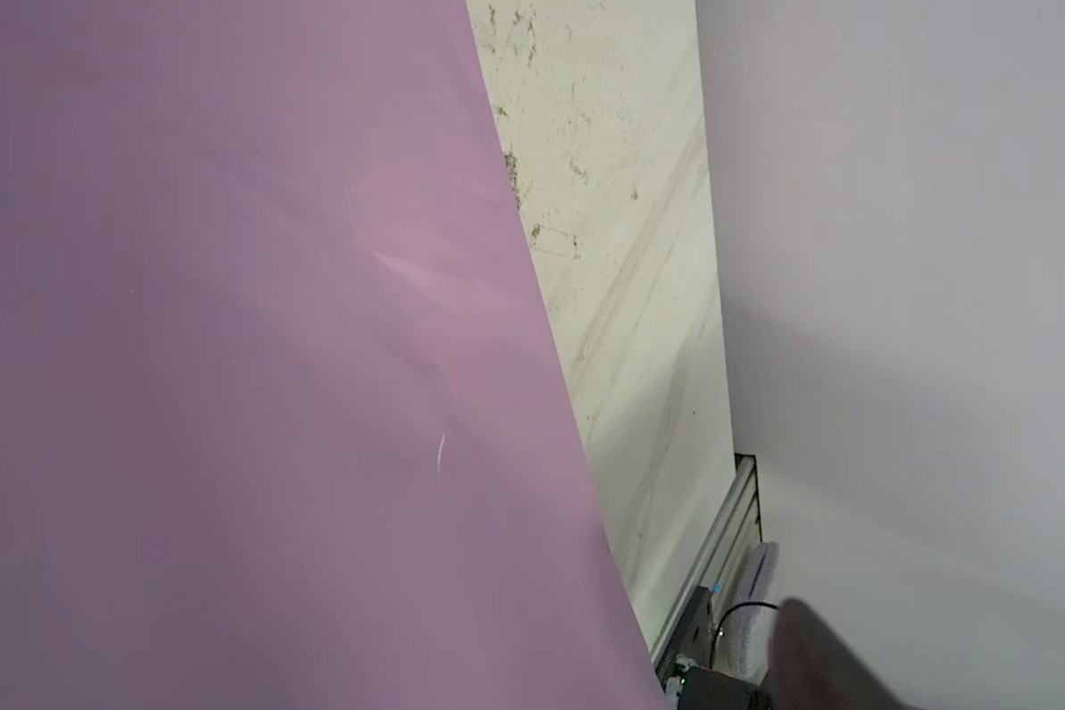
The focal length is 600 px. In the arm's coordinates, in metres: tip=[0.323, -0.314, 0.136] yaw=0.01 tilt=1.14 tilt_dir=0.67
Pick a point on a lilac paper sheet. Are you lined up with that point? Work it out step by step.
Lilac paper sheet: pixel (20, 637)
Where the gripper would land if it went straight down: (143, 538)
Error right in the image ≈ -0.024 m
Error up in the image ≈ -0.014 m
Image right, in the arm's axes = (cos(yaw), sin(yaw)) = (cos(0.01), sin(0.01)) = (1.000, 0.010)
Image up, in the arm's axes = (-sin(yaw), cos(yaw)) = (-0.010, 1.000)
Move = error right × image right + error up × image up = -0.024 × (1.000, 0.010) + (-0.014) × (-0.010, 1.000) = (-0.024, -0.014) m
Target = tip + move = (0.323, -0.314) + (-0.024, -0.014) = (0.299, -0.328) m
Distance to move = √((-0.024)² + (-0.014)²) = 0.028 m
Lined up (within 0.02 m)? 0.028 ≥ 0.02, so no
